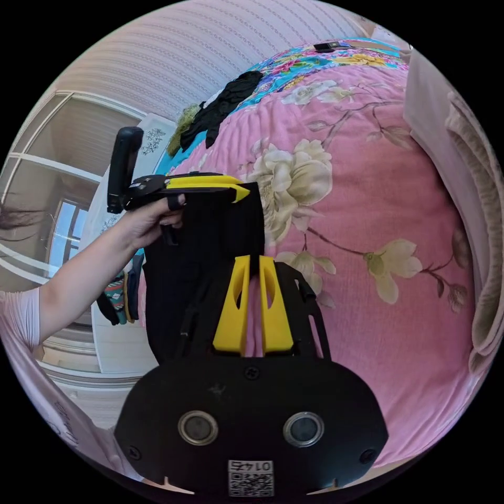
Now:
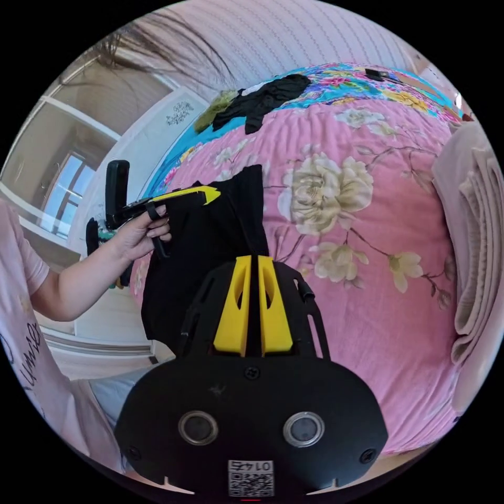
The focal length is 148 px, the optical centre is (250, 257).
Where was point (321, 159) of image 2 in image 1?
[270, 153]
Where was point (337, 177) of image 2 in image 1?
[287, 166]
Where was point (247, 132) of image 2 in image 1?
[207, 146]
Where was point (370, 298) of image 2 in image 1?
[344, 318]
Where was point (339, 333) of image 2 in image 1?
hidden
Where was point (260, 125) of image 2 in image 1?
[217, 135]
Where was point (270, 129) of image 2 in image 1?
[224, 137]
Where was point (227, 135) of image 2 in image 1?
[193, 154]
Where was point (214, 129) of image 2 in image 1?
[183, 150]
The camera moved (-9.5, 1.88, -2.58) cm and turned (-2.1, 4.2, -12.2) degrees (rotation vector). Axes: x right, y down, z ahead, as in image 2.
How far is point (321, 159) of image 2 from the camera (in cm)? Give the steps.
In image 1: (270, 153)
Lens distortion: too large to triangulate
Depth ≈ 27.1 cm
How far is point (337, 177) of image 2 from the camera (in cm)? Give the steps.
In image 1: (287, 166)
Lens distortion: too large to triangulate
Depth ≈ 24.2 cm
